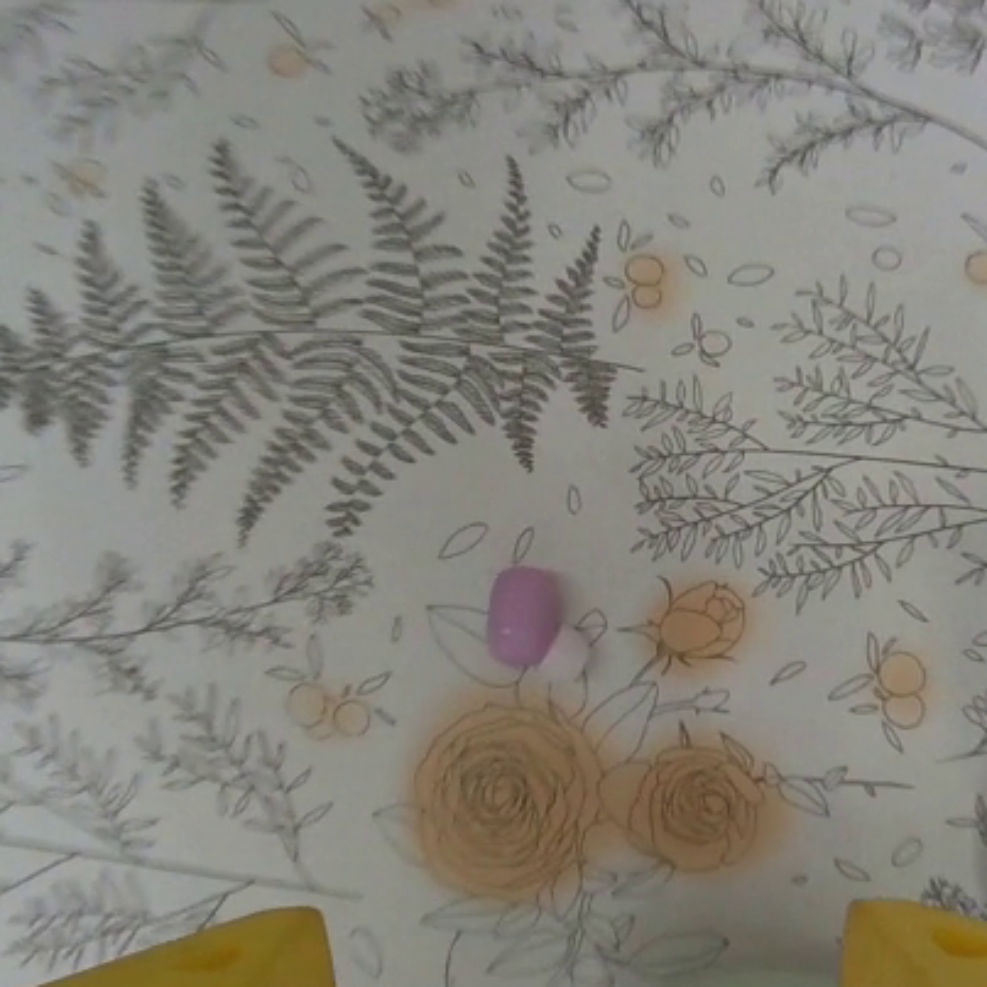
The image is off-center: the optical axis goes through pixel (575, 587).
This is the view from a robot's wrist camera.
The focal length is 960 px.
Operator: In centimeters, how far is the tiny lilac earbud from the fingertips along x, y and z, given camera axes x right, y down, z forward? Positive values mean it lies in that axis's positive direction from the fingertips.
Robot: (-1.2, -3.0, 10.6)
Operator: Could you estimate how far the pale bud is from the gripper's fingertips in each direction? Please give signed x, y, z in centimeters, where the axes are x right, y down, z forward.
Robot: (-0.3, -2.1, 11.4)
